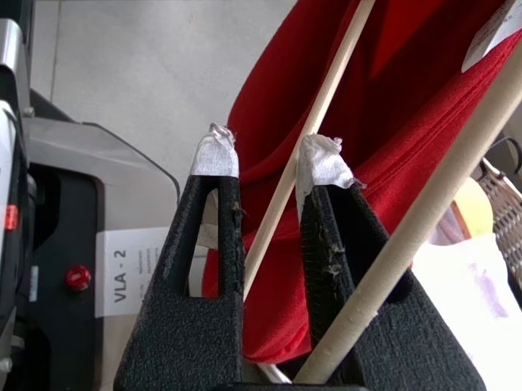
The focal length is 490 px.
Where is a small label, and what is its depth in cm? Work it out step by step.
Position in the image: (127, 248)
Opposite edges: (131, 313), (132, 229)
Span in pixels = √((132 − 131)² + (313 − 229)²) = 84 px
True span ≈ 9.9 cm
Depth = focal length × true span / span in pixels = 490 × 9.9 / 84 = 57.8 cm
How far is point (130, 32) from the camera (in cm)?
108.6
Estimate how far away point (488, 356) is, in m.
0.453
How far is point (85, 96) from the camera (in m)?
1.003
